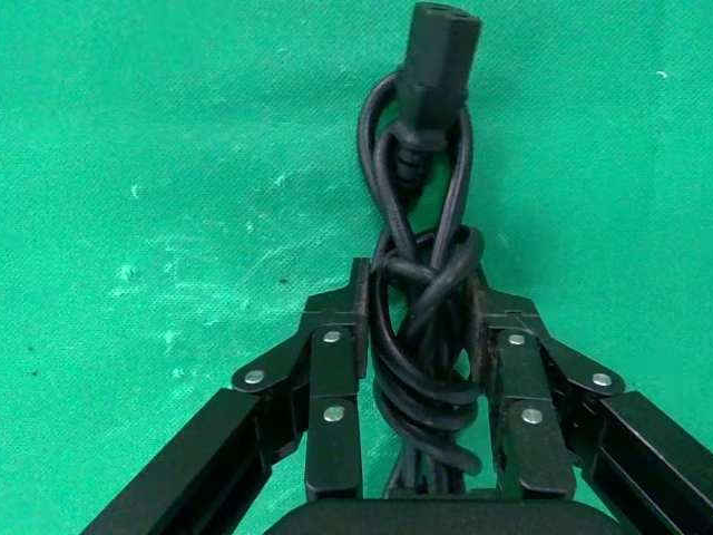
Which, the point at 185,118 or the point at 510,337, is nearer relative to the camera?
the point at 510,337

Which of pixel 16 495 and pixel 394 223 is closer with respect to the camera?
pixel 394 223

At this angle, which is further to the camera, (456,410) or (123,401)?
(123,401)

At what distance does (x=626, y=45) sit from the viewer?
0.167 metres

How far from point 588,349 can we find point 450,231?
81 mm

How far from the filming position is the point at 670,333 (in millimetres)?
180

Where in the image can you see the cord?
[423, 279]

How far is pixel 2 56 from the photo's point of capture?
7.16 inches

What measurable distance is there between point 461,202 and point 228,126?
9.0 cm

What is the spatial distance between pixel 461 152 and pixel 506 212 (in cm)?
3.8

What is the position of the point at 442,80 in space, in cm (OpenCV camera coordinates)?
(2.5, -5.3, 13.7)

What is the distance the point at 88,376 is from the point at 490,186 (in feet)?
0.568

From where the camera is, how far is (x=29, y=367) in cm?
19.9

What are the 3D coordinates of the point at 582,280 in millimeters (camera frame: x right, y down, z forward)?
(87, 5, 180)

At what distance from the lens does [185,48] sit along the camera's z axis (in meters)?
0.177

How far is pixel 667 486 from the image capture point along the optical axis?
83mm

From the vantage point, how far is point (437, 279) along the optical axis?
0.482ft

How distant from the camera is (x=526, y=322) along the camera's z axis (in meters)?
0.130
